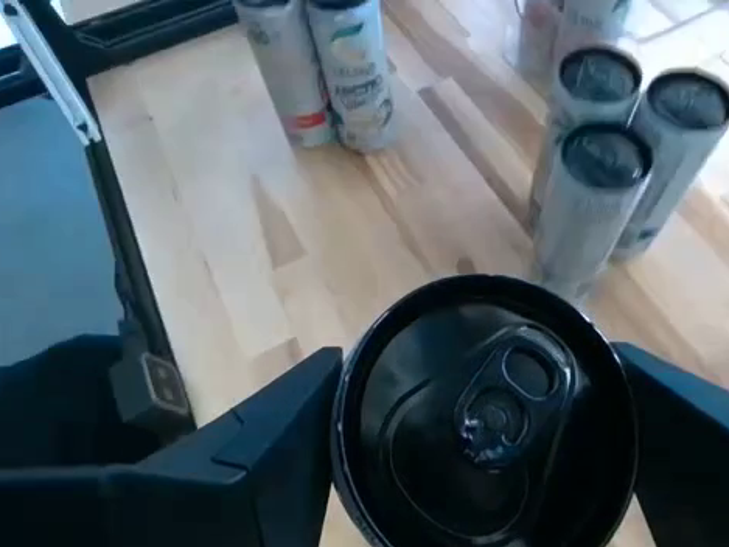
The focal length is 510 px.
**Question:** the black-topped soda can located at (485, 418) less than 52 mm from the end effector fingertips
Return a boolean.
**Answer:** true

